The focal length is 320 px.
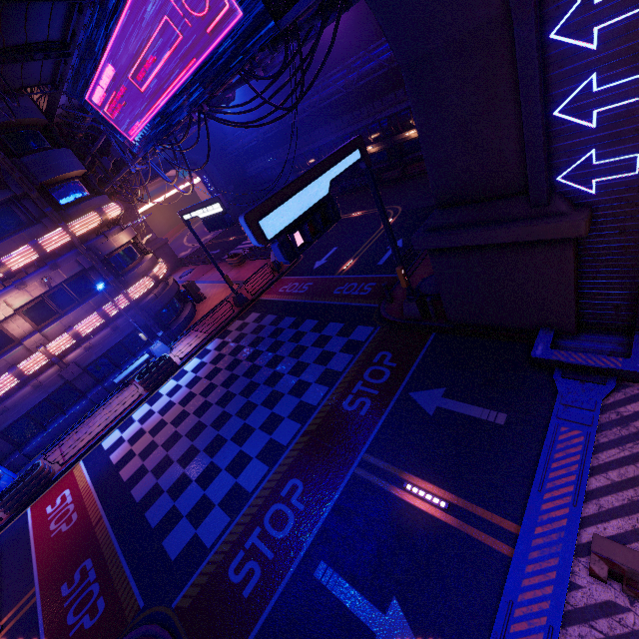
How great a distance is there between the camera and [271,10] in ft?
32.8

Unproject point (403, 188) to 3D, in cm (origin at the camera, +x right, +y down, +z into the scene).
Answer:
(759, -1181, 2873)

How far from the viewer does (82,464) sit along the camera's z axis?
52.7 feet

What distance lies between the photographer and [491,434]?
859 cm

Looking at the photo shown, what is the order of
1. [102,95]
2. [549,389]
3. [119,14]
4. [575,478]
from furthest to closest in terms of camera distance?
[102,95], [119,14], [549,389], [575,478]

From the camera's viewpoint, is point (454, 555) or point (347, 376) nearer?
point (454, 555)

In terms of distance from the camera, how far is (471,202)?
9266 mm

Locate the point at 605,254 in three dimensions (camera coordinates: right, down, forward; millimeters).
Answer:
(7232, -1653, 8078)

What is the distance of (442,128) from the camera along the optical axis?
8.44 meters

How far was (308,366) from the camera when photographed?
14.4 metres

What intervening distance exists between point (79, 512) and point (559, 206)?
19995 millimetres

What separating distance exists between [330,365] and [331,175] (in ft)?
25.0

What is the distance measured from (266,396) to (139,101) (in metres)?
15.3

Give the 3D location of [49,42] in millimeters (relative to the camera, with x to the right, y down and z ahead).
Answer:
(-11848, -12154, 14016)

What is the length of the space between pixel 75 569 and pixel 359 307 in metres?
15.1

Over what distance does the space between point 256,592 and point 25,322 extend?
1923 cm

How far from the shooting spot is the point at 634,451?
276 inches

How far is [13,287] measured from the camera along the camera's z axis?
56.7 feet

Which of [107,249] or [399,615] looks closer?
[399,615]

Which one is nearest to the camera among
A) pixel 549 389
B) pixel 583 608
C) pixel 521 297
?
pixel 583 608

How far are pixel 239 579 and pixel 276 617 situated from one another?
1515 mm

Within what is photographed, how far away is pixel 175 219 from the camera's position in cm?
7969

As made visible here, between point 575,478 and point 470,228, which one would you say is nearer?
point 575,478
